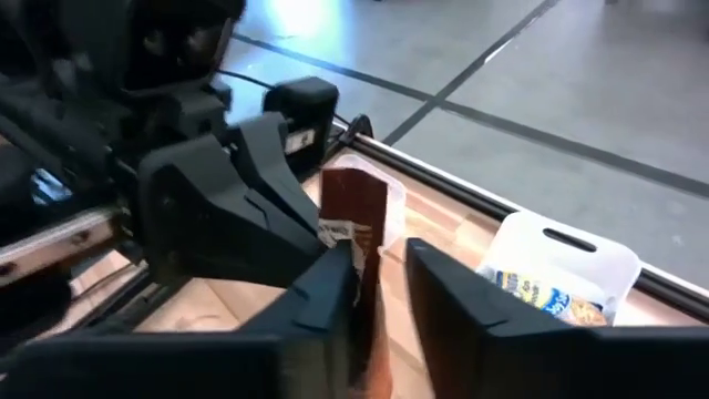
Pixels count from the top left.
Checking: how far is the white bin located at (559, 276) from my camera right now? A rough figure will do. 449 millimeters
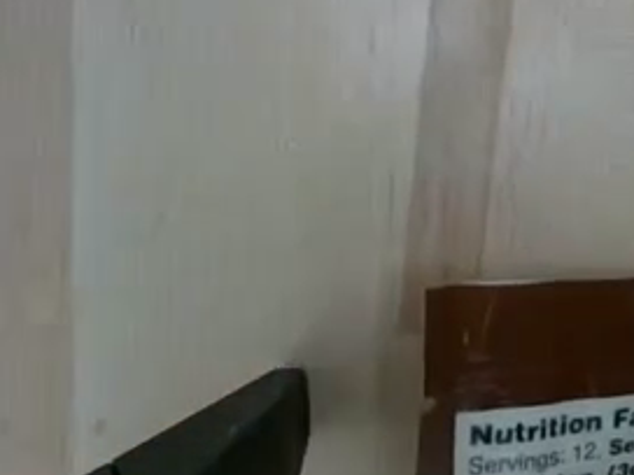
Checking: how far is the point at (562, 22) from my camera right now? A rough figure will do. 92 millimeters
